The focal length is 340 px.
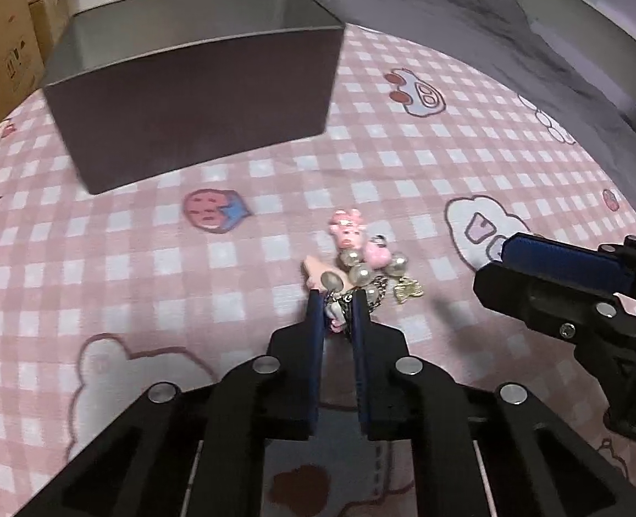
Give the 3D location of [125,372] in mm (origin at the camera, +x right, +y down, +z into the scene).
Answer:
(-73, 45, 109)

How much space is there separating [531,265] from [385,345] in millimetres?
79

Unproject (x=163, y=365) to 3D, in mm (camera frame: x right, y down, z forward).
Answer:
(-57, 41, 114)

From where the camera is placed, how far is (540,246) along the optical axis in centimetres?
11.9

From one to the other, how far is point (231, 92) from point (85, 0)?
1291 mm

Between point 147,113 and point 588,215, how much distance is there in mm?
281

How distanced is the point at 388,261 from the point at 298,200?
0.052 m

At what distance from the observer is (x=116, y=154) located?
0.133 meters

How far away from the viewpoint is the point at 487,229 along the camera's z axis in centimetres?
16.7

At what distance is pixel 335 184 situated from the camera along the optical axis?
168 millimetres

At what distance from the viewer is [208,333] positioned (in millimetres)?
123

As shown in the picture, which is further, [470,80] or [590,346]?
[470,80]

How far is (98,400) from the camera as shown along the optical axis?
0.101 meters

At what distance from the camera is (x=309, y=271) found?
139mm

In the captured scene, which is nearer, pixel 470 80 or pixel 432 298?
pixel 432 298

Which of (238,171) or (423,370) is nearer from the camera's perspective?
(423,370)

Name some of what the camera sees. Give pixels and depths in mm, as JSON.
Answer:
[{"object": "tablecloth", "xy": [116, 261], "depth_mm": 130}]

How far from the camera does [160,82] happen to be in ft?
0.372
